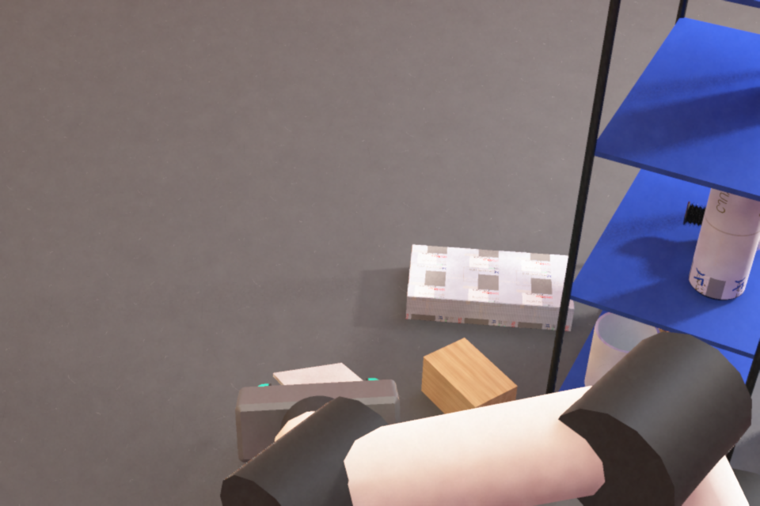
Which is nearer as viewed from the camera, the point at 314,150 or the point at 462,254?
the point at 462,254

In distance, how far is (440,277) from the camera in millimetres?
1286

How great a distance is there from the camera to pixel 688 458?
72.7 centimetres

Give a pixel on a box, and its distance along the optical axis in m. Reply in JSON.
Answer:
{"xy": [486, 287], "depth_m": 1.274}

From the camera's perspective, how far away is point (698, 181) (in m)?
0.93

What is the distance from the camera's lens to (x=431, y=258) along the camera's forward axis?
1.31 m

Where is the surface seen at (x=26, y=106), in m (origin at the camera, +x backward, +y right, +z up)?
(-1.636, -0.521, 0.217)

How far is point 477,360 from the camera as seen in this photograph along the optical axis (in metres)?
1.16

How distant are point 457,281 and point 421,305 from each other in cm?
5.2

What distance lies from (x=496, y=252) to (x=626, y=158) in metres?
0.39

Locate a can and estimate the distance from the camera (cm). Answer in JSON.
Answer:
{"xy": [725, 246], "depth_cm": 101.5}

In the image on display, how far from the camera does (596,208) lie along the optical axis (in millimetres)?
1465

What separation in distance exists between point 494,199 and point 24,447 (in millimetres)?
679

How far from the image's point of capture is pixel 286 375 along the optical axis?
3.584ft

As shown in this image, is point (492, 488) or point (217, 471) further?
point (217, 471)

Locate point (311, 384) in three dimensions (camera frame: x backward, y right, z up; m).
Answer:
(-0.984, -0.061, -0.117)

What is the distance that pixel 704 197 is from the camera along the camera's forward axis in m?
1.19

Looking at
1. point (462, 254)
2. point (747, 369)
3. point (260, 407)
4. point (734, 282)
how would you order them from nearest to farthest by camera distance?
point (260, 407), point (734, 282), point (747, 369), point (462, 254)

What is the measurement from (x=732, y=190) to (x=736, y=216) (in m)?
0.08
